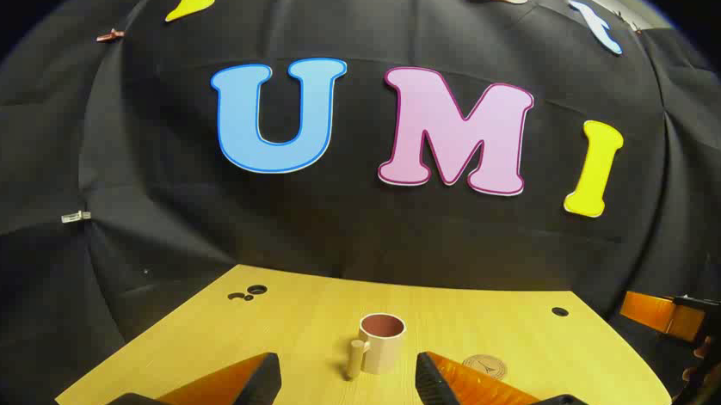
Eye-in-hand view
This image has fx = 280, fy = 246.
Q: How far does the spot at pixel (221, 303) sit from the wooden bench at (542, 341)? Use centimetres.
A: 73.2
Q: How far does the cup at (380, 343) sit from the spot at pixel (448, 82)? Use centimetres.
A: 59.5
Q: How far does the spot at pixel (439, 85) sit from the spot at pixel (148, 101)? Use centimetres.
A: 77.4
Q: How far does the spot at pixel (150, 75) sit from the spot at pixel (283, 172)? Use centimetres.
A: 56.7
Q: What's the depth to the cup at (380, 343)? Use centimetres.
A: 36.1
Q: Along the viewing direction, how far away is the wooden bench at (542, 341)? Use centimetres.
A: 43.2
